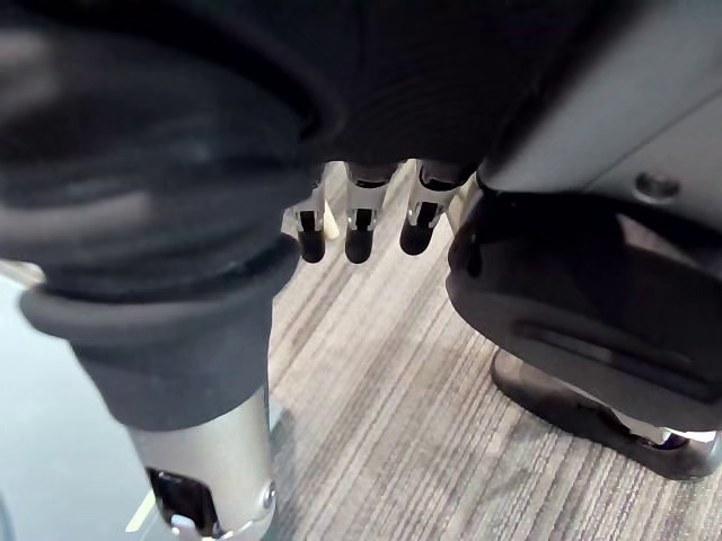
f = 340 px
Point (122, 419) appears at a camera distance of 64 mm.
A string stretched from point (429, 135) to point (122, 419) would measure 80 mm.
Point (147, 328) is at a depth of 53 mm.
The estimated depth of point (659, 109) from the camera is 63 mm.
The camera is separated from point (499, 503) by 335 mm.
In camera coordinates, point (637, 487) has a depth of 307 mm.
Relative to the camera, point (429, 135) sits at a depth of 65 mm.
